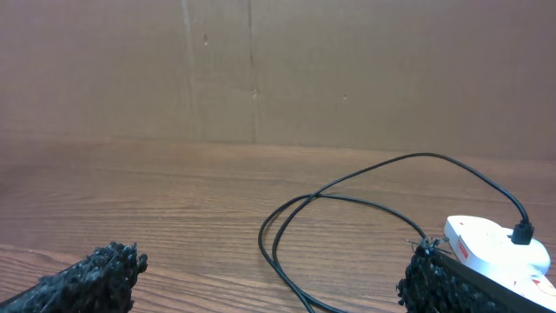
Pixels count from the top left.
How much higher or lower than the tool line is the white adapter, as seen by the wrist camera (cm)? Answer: Moving 12.6 centimetres down aligns it.
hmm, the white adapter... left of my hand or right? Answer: right
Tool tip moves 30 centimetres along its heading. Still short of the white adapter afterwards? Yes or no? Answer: No.
